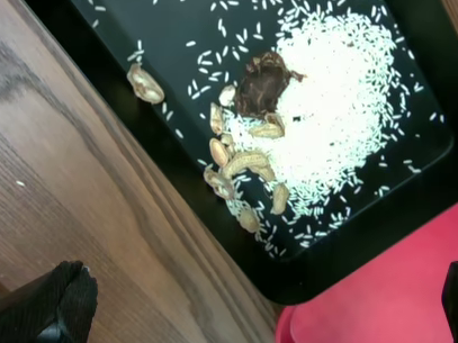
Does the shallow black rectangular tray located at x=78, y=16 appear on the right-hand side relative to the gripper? No.
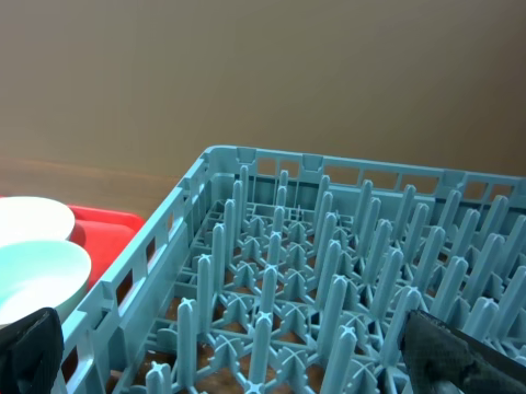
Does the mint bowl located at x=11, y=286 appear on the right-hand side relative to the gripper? No.
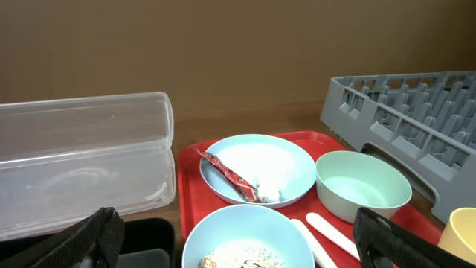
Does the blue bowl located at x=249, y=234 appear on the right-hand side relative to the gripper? Yes.
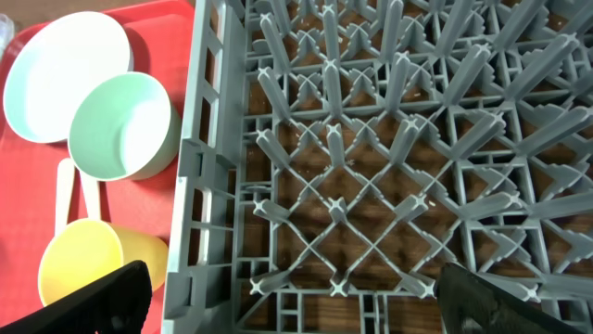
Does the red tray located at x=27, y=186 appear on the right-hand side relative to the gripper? No.
